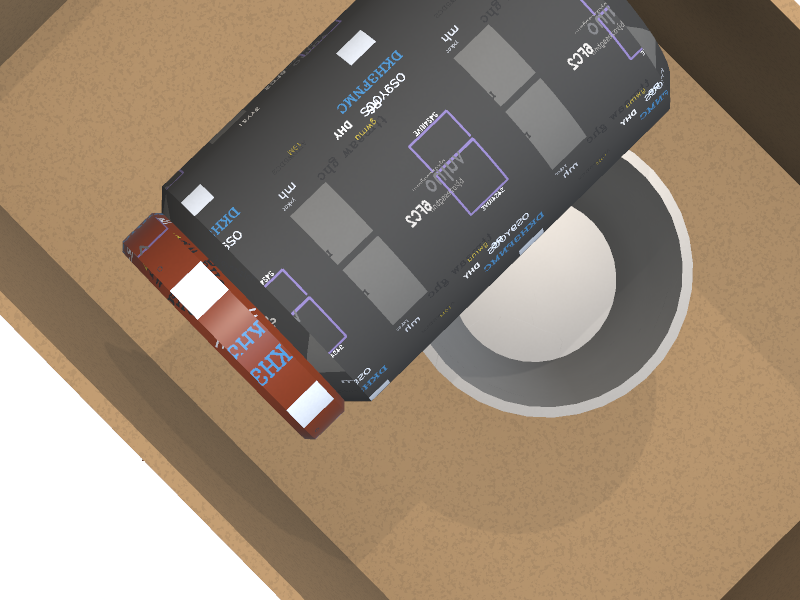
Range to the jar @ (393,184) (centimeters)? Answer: ~57.1 cm
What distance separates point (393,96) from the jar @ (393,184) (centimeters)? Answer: ~2.3 cm
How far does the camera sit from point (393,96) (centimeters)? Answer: ~57.3 cm
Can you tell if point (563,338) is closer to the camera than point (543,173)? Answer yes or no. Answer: No
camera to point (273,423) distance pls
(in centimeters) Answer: ~73.6 cm
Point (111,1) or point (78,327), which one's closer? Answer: Point (78,327)
